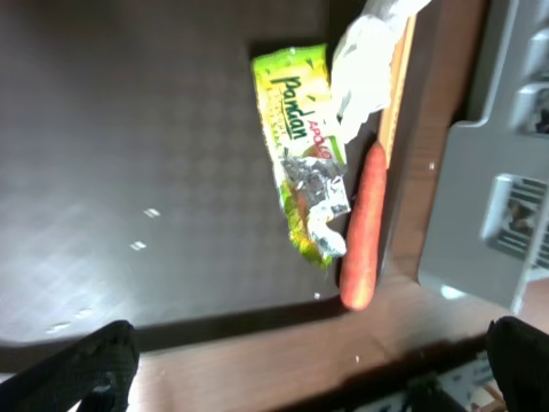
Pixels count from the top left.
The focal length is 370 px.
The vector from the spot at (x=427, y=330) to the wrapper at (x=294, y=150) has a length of 281 millimetres.
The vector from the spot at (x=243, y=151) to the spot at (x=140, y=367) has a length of 164 millimetres.
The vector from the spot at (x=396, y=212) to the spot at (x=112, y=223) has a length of 225 millimetres.
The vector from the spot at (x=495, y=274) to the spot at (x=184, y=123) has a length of 264 millimetres.
